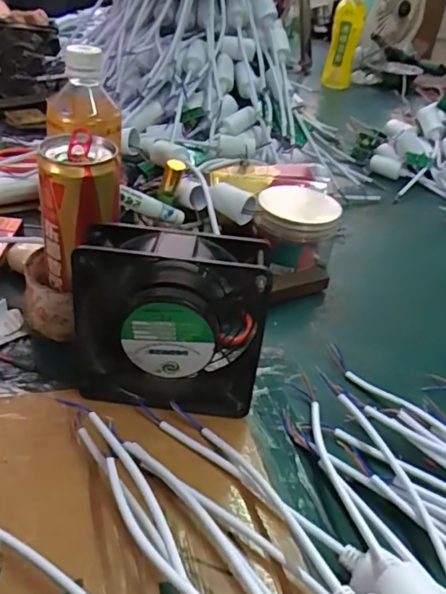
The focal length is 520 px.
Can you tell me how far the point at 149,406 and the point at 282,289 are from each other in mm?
185

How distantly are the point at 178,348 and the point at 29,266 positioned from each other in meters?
0.160

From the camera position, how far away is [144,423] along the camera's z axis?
0.350 meters

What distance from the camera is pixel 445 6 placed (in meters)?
2.069

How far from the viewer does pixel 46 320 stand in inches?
15.73

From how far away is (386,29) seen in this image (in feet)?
4.526

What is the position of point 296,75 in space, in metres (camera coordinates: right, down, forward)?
(0.180, -0.544, 1.284)

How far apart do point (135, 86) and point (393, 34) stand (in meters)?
0.938

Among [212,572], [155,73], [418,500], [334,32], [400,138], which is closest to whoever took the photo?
[212,572]

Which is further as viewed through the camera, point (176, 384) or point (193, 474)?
point (176, 384)

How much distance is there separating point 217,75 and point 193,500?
21.30 inches

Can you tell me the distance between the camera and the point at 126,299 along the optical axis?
326mm

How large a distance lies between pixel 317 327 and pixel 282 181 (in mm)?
175

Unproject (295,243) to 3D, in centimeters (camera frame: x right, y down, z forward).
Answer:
(7.0, -5.1, 50.5)

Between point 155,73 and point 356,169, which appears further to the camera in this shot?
point 356,169

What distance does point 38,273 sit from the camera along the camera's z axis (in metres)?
0.433

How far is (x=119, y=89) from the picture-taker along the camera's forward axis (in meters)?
0.661

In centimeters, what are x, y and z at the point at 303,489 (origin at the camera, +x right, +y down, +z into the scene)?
(5.0, 12.1, 33.0)

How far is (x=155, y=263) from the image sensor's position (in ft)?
0.994

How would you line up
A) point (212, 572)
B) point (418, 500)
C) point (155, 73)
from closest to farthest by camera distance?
1. point (212, 572)
2. point (418, 500)
3. point (155, 73)

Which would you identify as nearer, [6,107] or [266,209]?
[266,209]

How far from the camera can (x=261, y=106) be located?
69.4 centimetres

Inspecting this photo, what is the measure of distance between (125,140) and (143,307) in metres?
0.324
